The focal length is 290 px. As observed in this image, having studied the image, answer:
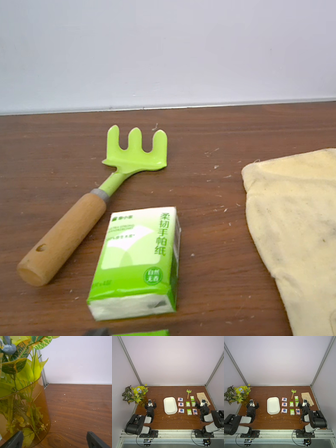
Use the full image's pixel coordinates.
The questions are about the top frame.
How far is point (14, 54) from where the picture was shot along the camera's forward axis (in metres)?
0.473

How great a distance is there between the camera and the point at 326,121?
39.1cm

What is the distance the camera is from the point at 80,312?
0.212m

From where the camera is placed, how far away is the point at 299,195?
9.93 inches

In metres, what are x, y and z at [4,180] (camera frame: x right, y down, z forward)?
(-0.183, 0.015, 0.373)

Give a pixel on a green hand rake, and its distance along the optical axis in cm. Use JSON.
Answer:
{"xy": [119, 174], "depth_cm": 32.5}

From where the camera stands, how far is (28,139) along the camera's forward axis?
1.479ft

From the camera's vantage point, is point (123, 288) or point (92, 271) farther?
point (92, 271)

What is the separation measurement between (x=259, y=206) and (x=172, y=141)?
17.8cm

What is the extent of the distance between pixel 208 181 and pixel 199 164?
0.115ft

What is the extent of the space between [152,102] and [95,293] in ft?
1.110

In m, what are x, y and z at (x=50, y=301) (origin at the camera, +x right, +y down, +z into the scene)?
(-0.082, 0.091, 0.223)

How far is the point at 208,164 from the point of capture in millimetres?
340

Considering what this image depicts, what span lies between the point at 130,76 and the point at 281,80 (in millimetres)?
241

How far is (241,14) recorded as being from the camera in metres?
0.412

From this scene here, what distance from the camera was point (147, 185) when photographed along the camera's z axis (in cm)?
32.2

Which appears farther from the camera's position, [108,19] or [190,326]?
[108,19]

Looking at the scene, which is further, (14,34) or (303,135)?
(14,34)
